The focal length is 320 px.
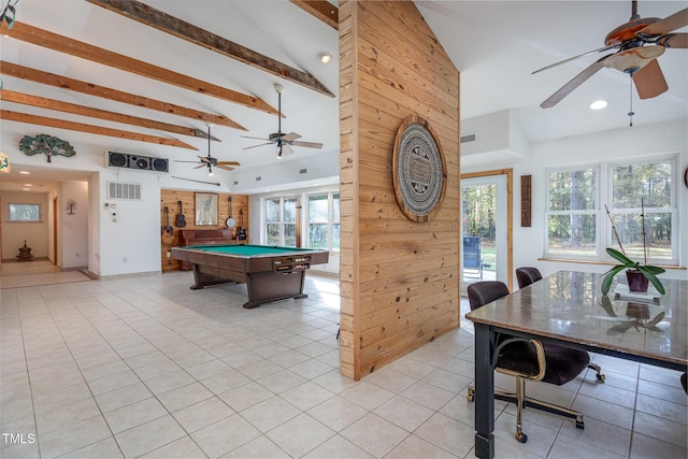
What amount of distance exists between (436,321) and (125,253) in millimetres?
7475

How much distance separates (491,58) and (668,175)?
2.82 meters

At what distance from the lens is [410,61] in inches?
124

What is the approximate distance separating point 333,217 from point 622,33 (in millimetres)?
6528

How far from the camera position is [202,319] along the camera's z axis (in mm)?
4262

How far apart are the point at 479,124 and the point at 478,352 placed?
3663mm

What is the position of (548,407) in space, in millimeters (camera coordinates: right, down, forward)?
(1290, 1124, 2014)

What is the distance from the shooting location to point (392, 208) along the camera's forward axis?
9.57 ft

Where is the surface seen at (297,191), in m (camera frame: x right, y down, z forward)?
(-1.29, -1.04, 8.85)

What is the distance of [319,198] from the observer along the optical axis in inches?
332

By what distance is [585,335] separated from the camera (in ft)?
4.58

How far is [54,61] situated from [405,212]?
5.17 meters

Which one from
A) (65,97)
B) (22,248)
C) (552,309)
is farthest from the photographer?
(22,248)

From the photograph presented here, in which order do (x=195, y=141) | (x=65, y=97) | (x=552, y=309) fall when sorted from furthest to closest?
1. (x=195, y=141)
2. (x=65, y=97)
3. (x=552, y=309)

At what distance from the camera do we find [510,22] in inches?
114

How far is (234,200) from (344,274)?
8417mm

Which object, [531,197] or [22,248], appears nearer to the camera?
[531,197]

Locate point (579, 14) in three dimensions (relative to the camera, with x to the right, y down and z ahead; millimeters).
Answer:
(1979, -1804, 2682)

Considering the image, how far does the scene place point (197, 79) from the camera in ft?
15.4

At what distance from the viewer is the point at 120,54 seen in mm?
4121

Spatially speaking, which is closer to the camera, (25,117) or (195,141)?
(25,117)

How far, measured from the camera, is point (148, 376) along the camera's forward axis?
2656mm

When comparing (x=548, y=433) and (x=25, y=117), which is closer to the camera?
(x=548, y=433)
